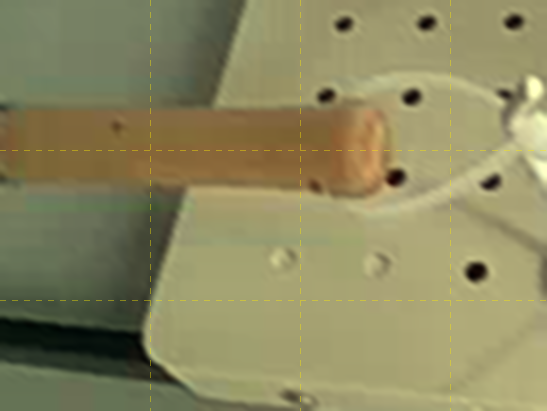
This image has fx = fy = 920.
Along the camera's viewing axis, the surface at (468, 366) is 9 inches out.
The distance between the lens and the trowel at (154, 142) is 8 inches.
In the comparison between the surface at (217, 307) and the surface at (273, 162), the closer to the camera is the surface at (273, 162).
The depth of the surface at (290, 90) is 12 inches.
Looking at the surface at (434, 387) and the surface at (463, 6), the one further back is the surface at (463, 6).
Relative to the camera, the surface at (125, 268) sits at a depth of 13 inches.
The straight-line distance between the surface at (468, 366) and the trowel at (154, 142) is 4 inches.
